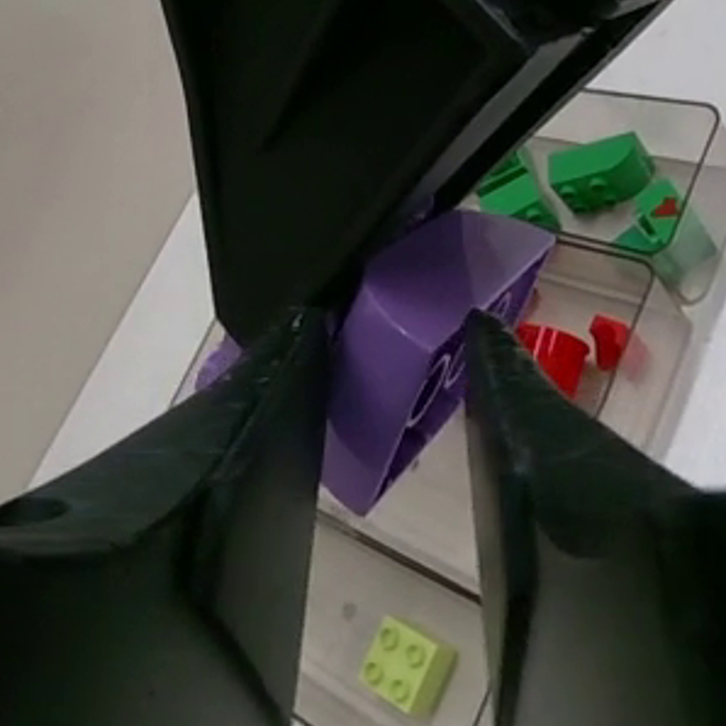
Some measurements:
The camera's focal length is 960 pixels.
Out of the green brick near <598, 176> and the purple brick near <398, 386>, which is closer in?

purple brick

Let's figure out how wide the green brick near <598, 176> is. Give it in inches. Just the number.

1.3

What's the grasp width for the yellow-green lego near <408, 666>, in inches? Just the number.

1.5

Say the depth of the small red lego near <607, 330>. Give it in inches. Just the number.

17.2

